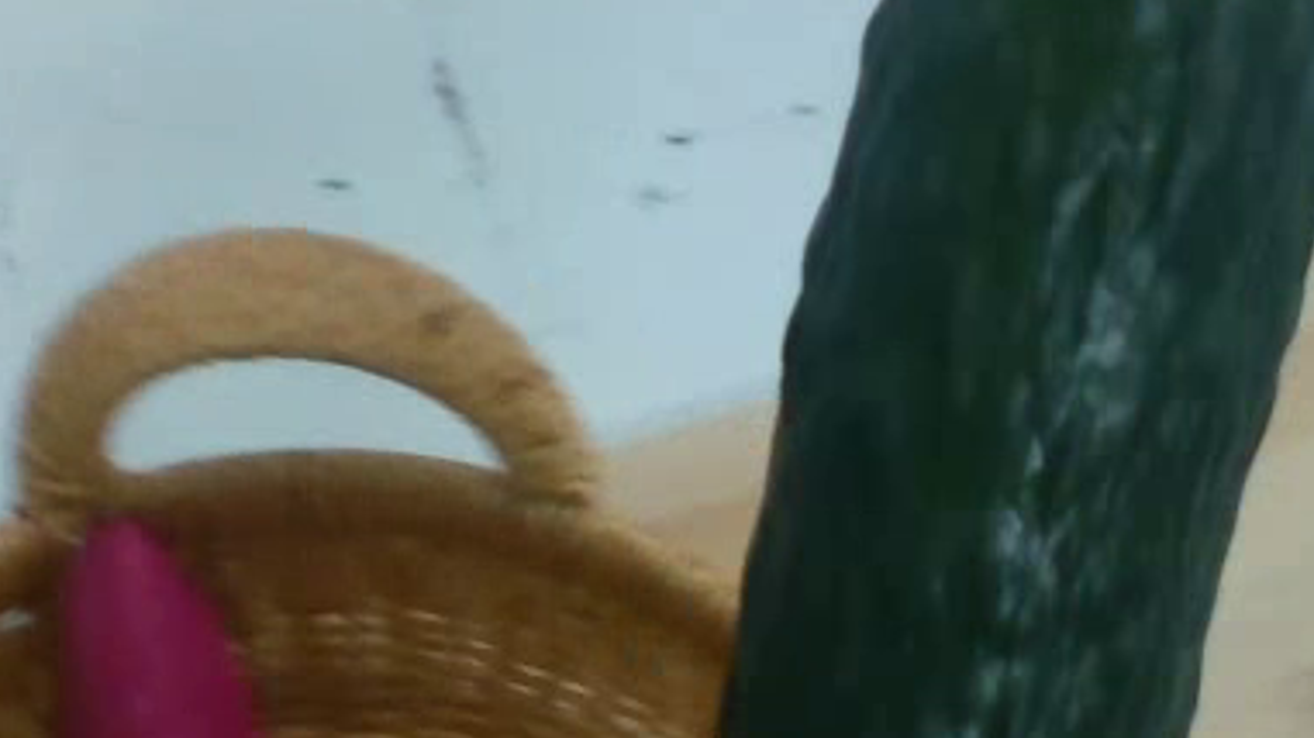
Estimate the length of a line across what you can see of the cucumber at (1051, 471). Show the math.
True span ≈ 3.0 cm
Edges: (782, 406), (1231, 515)
Apparent span = √((1231 − 782)² + (515 − 406)²) = 462 px
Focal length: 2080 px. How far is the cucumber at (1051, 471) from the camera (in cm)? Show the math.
Distance from the camera = focal length × true span ÷ apparent span = 2080 × 3.0 ÷ 462 = 13.5 cm
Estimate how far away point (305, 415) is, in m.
0.483
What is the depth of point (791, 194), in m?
0.487
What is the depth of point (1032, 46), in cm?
12.8
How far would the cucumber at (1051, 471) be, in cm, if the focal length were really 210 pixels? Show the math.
Distance from the camera = focal length × true span ÷ apparent span = 210 × 3.0 ÷ 462 = 1.4 cm
